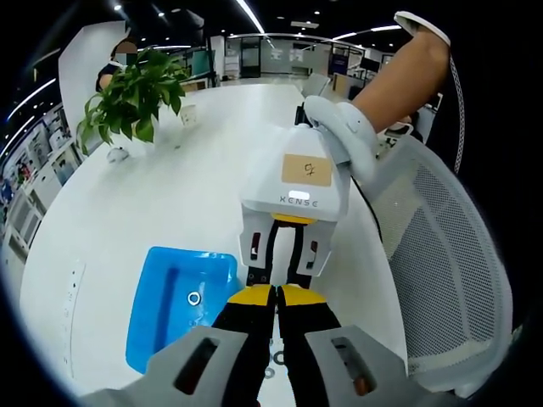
Panning which way, right or left, would bring the potted plant through the centre of the view before it exits?
=> left
If this photo were placed immediately to the left of another photo, would the potted plant be closer to the join than to this photo's outer edge?
=> no
